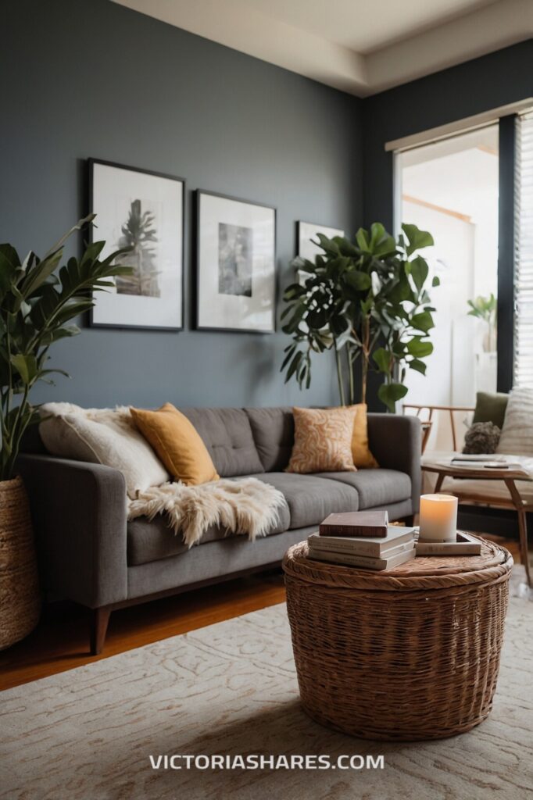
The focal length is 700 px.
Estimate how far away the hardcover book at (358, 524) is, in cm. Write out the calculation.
Edges: (320, 524), (388, 524)
Physical size ≈ 17.8 cm
Size in pixels = 388 − 320 = 68 px
Distance = focal length × physical size ÷ size in pixels = 700 × 17.8 ÷ 68 = 183.2 cm
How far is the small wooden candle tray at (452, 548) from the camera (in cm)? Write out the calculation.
Edges: (415, 545), (481, 544)
Physical size ≈ 17.9 cm
Size in pixels = √((481 − 415)² + (545 − 544)²) = 66 px
Distance = focal length × physical size ÷ size in pixels = 700 × 17.9 ÷ 66 = 189.8 cm
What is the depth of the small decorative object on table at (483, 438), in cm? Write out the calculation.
Edges: (464, 438), (500, 438)
Physical size ≈ 20.6 cm
Size in pixels = 500 − 464 = 36 px
Distance = focal length × physical size ÷ size in pixels = 700 × 20.6 ÷ 36 = 400.6 cm
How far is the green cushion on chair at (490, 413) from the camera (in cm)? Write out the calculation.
Edges: (506, 394), (500, 429)
Physical size ≈ 21.4 cm
Size in pixels = √((506 − 500)² + (429 − 394)²) = 36 px
Distance = focal length × physical size ÷ size in pixels = 700 × 21.4 ÷ 36 = 416.1 cm
